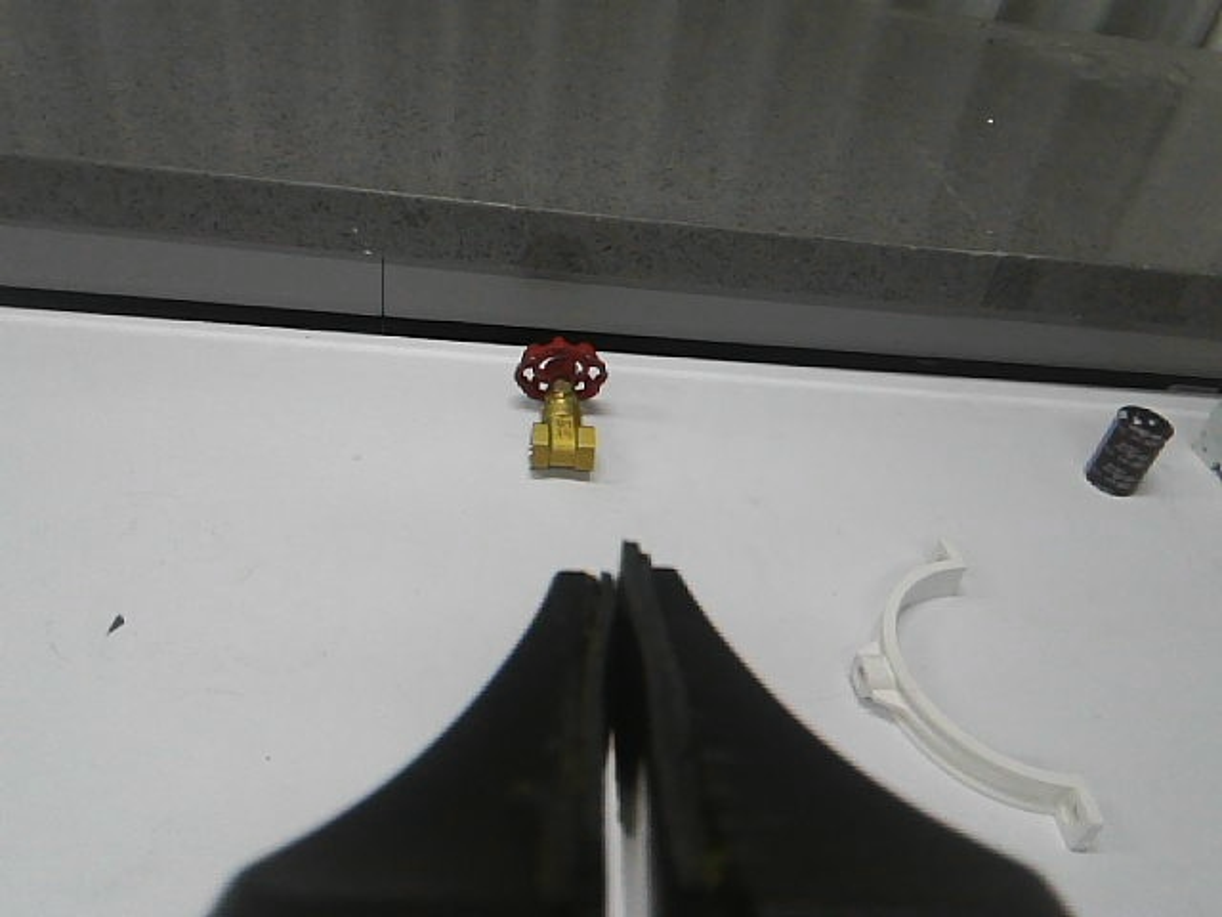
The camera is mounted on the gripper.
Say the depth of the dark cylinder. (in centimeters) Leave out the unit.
52
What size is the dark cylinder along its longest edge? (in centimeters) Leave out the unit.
5
